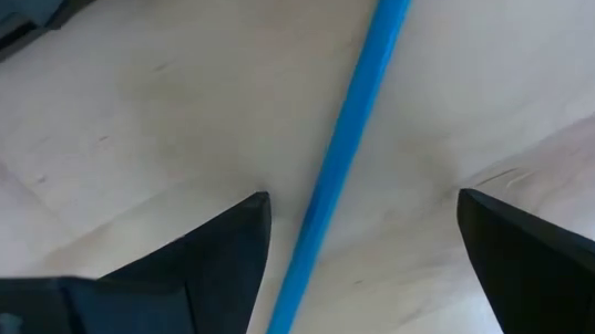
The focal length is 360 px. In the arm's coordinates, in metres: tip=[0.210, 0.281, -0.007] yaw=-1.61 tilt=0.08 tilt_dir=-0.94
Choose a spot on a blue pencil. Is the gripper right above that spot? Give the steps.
Blue pencil: at (354, 131)
Where the gripper would land: (363, 206)
Gap right in the image ~ -0.004 m
Gap up in the image ~ 0.025 m
Image right, in the arm's axes = (cos(yaw), sin(yaw)) = (cos(-1.61), sin(-1.61)) = (-0.039, -0.999)
Image up, in the arm's axes = (-sin(yaw), cos(yaw)) = (0.999, -0.039)
Move = gap right * image right + gap up * image up = -0.004 * (-0.039, -0.999) + 0.025 * (0.999, -0.039) = (0.025, 0.003) m
Goal = tip + move = (0.210, 0.281) + (0.025, 0.003) = (0.235, 0.284) m
Distance to move = sqrt(0.025**2 + 0.003**2) = 0.025 m
Lined up (within 0.02 m)? 0.025 >= 0.02, so no
